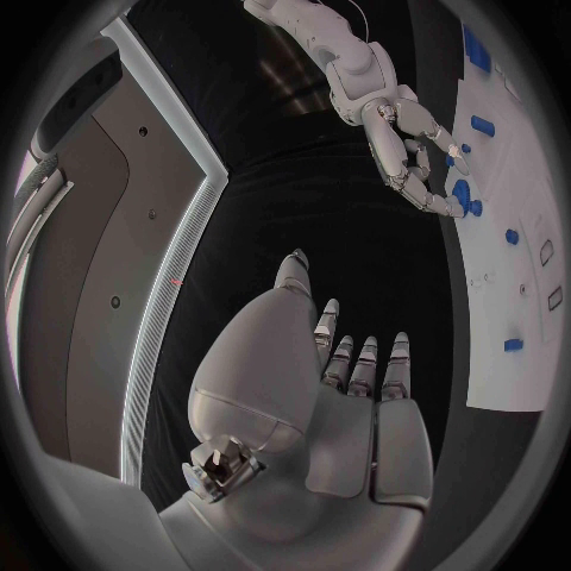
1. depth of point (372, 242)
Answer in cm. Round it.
around 60 cm
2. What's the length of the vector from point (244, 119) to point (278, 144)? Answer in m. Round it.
around 0.32 m
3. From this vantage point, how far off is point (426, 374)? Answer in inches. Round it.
around 15 in
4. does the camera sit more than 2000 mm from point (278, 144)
no
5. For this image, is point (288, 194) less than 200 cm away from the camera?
yes
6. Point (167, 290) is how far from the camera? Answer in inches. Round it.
around 41 in
